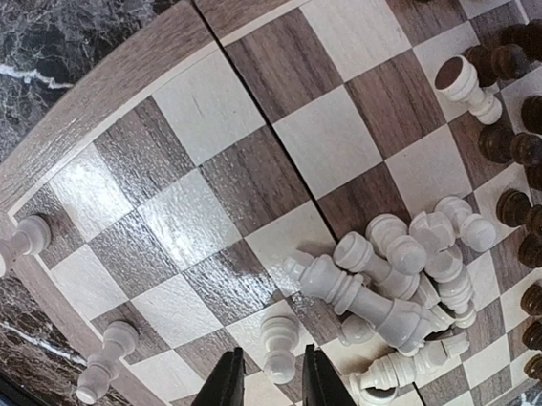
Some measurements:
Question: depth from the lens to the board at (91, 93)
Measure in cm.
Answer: 10 centimetres from the camera.

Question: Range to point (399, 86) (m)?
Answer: The camera is 0.10 metres from point (399, 86).

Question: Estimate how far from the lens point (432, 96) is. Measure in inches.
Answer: Point (432, 96) sits about 4 inches away.

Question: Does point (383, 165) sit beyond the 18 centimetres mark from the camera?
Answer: No

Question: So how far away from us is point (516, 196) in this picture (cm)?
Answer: It's about 11 centimetres away.

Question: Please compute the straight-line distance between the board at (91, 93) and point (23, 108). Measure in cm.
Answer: The distance is about 6 centimetres.

